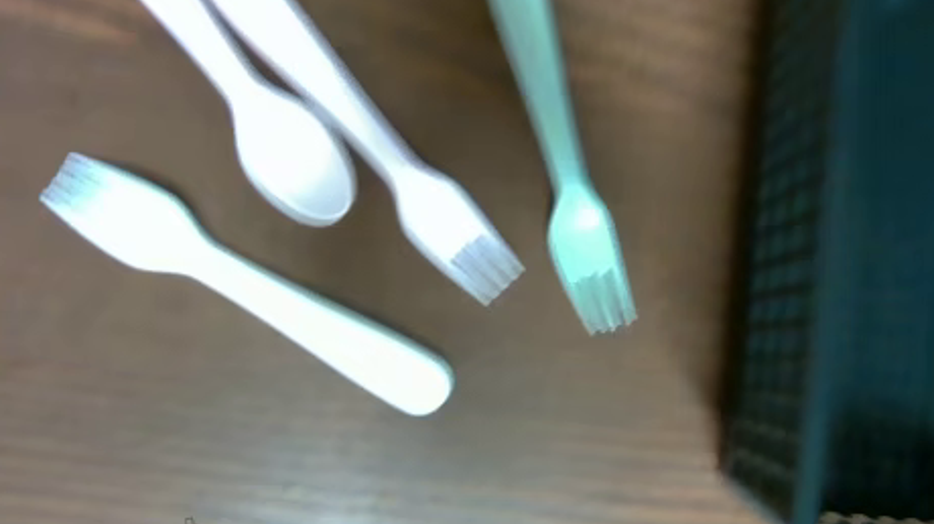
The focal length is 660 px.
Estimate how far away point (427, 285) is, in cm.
25.8
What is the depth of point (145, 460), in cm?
23.7
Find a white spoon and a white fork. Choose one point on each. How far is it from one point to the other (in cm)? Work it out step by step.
White spoon: at (297, 169), depth ≈ 24.6 cm
White fork: at (130, 218), depth ≈ 23.5 cm
Offset across the image ≈ 6.0 cm
Depth offset = 24.6 − 23.5 = 1.1 cm
Straight-line distance = √(offset across the image² + depth offset²) = √(6.0² + 1.1²) = 6.1 cm
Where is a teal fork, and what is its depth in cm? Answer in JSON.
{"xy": [587, 260], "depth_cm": 26.7}
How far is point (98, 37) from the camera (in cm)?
23.5
